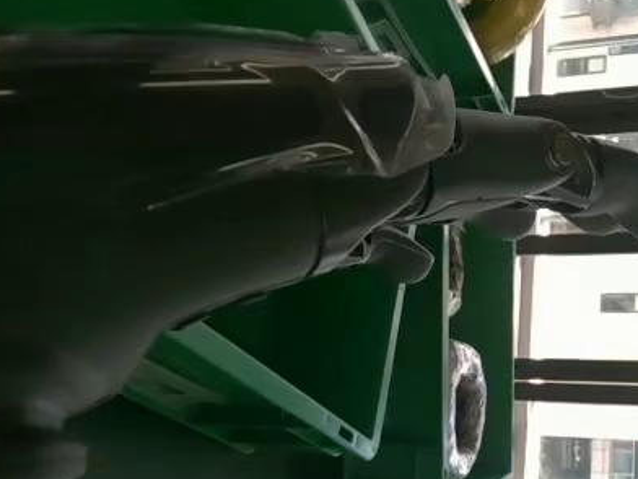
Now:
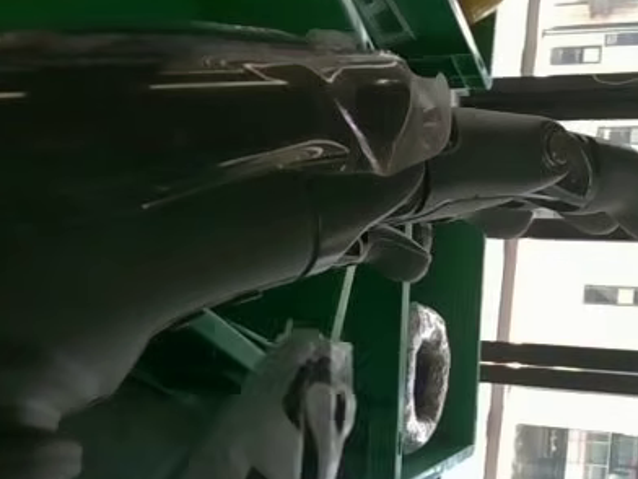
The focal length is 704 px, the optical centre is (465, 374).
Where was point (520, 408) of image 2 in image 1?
[543, 421]
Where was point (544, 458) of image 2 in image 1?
[569, 469]
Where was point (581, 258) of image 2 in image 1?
[598, 270]
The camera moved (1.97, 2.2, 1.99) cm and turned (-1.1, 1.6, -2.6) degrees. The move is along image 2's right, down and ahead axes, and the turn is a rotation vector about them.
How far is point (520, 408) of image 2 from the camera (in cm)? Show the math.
In image 1: (543, 421)
Lens distortion: small
Corrected for the turn = (543, 421) rotated by (1.1, -1.6, 2.6) degrees = (521, 410)
Shift in y = 410 - 408 = 2 px, too small to triangulate
Depth by eye ≈ 333.8 cm
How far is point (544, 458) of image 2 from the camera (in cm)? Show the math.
In image 1: (569, 469)
Lens distortion: small
Corrected for the turn = (569, 469) rotated by (1.1, -1.6, 2.6) degrees = (545, 459)
Shift in x = 545 - 544 = 1 px, too small to triangulate
Depth by eye ≈ 327.2 cm
